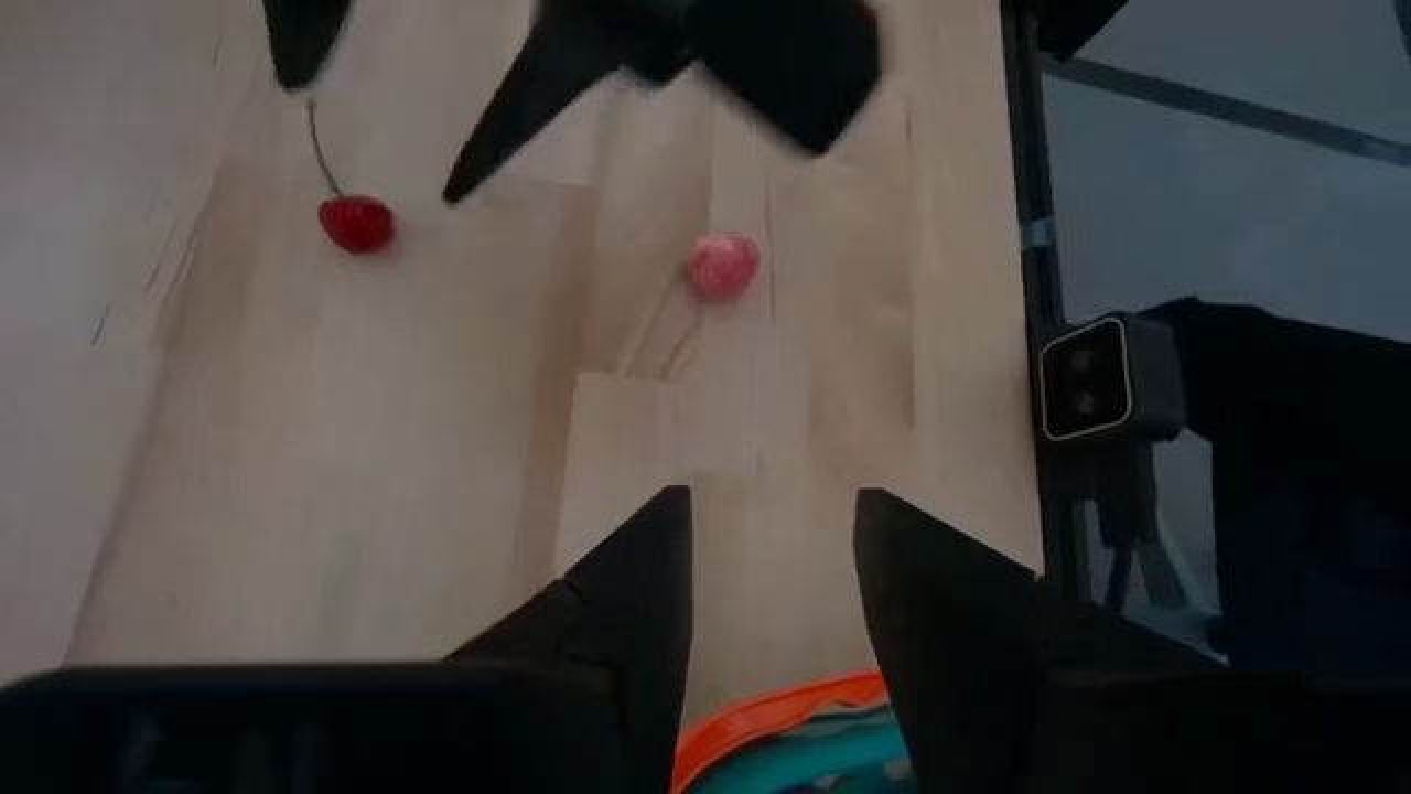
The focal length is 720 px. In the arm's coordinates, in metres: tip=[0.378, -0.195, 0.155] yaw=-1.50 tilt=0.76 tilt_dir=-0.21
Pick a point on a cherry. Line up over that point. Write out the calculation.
Cherry: pixel (356, 221)
Where the gripper would land: (630, 616)
Error right in the picture ≈ -0.107 m
Error up in the picture ≈ 0.133 m
Picture right, in the arm's axes = (cos(yaw), sin(yaw)) = (cos(-1.50), sin(-1.50)) = (0.071, -0.997)
Picture up, in the arm's axes = (-sin(yaw), cos(yaw)) = (0.997, 0.071)
Move = error right × picture right + error up × picture up = -0.107 × (0.071, -0.997) + 0.133 × (0.997, 0.071) = (0.125, 0.116) m
Target = tip + move = (0.378, -0.195) + (0.125, 0.116) = (0.503, -0.079) m
Length of the move = √(0.125² + 0.116²) = 0.171 m
Already lined up (within 0.02 m)? 0.171 ≥ 0.02, so no
